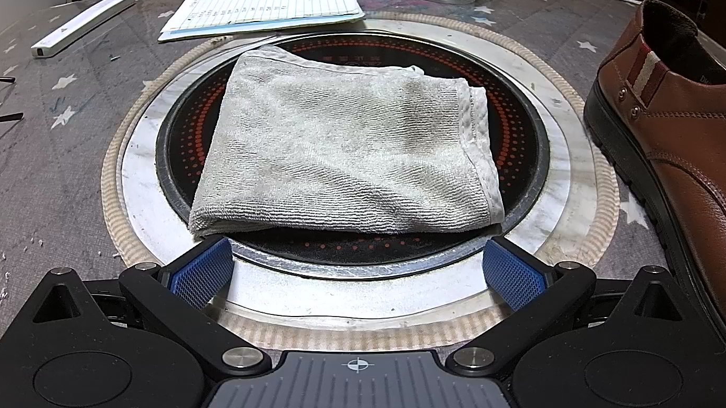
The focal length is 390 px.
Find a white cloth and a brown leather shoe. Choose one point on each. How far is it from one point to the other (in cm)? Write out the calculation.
White cloth: pixel (314, 144), depth ≈ 18.8 cm
Brown leather shoe: pixel (691, 135), depth ≈ 12.3 cm
Gap across the image ≈ 16.4 cm
Depth gap = 18.8 - 12.3 = 6.5 cm
Straight-line distance = √(gap across the image² + depth gap²) = √(16.4² + 6.5²) = 17.6 cm
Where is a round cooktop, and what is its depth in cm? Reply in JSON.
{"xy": [516, 130], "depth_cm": 21.7}
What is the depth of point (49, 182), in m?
0.170
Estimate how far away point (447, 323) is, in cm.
12.4
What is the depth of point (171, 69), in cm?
26.8
